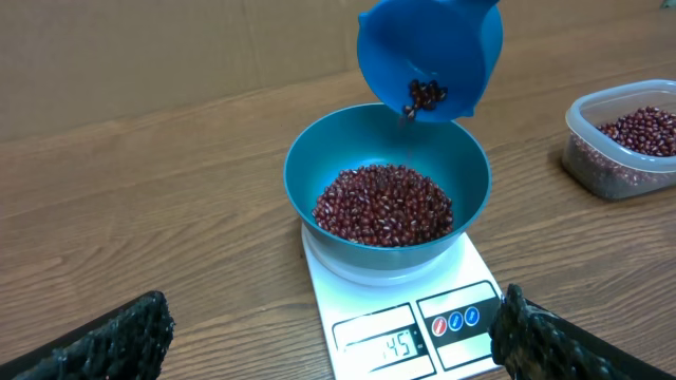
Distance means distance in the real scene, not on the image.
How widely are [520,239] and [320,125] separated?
0.232 m

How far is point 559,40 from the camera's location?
629mm

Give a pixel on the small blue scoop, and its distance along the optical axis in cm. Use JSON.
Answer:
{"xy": [428, 48], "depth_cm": 21.3}

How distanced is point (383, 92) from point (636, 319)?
0.287 m

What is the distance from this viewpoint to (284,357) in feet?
0.932

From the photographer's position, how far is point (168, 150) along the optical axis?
1.566 ft

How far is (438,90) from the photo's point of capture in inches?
9.02

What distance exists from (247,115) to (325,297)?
0.333 metres

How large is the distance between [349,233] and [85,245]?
0.979 feet

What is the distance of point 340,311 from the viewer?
0.285m

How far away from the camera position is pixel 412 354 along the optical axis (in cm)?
26.5

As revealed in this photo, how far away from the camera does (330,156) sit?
350mm

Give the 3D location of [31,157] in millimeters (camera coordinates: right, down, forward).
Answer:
(-439, -47, 484)

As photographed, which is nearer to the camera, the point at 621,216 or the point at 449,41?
the point at 449,41

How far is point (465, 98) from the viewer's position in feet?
0.712

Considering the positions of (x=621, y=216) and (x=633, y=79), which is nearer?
(x=621, y=216)

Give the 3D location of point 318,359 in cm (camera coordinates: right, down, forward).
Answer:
(-1.7, 13.9, 28.1)

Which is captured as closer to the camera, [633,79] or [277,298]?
[277,298]

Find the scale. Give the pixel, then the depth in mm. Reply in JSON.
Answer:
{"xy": [407, 321], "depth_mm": 279}
